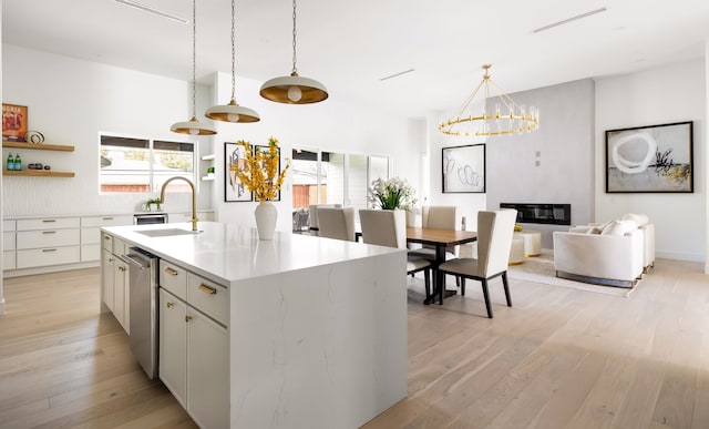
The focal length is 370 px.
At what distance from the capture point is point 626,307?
3523 millimetres

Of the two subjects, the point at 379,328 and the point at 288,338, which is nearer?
the point at 288,338

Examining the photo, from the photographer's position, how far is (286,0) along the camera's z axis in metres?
3.80

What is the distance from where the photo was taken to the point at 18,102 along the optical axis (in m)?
4.94

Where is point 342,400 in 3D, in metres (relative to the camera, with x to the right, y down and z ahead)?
(-0.05, 0.84, 1.67)

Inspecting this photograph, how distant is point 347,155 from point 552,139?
4.05 metres

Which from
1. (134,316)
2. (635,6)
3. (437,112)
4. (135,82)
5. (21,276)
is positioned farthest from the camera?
(437,112)

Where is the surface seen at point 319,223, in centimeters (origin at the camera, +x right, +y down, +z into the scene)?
(-41, 10, 434)

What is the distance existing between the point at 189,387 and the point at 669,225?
731cm

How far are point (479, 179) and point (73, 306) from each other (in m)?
7.41

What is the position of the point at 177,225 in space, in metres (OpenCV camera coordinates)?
(-1.55, 0.10, 3.26)

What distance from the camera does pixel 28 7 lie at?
12.9 ft

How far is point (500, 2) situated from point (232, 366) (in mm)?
4204

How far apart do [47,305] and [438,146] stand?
7764 mm

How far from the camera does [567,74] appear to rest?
630cm

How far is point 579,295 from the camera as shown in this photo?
3.95 metres

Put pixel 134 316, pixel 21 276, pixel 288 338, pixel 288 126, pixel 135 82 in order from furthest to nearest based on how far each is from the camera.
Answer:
pixel 288 126 > pixel 135 82 > pixel 21 276 > pixel 134 316 > pixel 288 338

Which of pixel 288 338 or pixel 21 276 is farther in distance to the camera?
pixel 21 276

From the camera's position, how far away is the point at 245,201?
651 centimetres

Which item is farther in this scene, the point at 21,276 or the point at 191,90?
the point at 191,90

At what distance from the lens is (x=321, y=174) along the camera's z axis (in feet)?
25.6

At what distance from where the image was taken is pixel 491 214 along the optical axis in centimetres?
319

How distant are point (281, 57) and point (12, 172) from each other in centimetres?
381
